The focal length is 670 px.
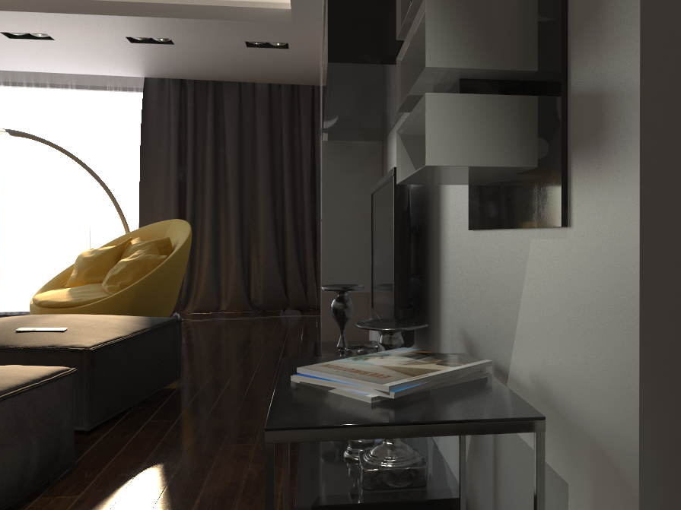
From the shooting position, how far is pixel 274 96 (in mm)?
7503

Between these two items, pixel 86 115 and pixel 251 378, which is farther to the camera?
pixel 86 115

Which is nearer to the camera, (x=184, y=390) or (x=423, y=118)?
(x=423, y=118)

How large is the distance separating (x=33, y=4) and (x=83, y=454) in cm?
376

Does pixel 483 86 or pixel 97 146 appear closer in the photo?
pixel 483 86

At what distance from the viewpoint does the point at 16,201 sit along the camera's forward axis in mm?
7464

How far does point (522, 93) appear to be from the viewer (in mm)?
1297

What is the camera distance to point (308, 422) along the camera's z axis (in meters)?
1.07

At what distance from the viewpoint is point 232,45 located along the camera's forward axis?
5.88 m

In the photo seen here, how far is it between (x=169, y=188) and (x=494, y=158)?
6455mm

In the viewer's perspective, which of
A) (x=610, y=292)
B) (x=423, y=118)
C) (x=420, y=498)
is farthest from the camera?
(x=420, y=498)

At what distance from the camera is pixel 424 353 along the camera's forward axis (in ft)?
4.89

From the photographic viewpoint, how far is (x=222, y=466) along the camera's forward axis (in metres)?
2.56

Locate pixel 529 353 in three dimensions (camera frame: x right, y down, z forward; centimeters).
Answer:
(38, 20, 132)

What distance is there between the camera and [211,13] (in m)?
5.18

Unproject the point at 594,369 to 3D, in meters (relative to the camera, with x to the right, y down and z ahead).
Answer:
(0.39, 0.18, 1.00)

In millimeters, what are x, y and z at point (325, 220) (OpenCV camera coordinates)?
(-93, -221, 4251)

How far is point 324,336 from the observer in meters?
5.40

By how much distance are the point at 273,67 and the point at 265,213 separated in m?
1.63

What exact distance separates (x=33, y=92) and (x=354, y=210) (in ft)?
16.0

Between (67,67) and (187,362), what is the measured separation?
3705mm

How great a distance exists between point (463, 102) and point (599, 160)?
1.06 feet

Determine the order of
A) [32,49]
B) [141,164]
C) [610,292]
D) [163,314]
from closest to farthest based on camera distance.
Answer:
[610,292], [163,314], [32,49], [141,164]
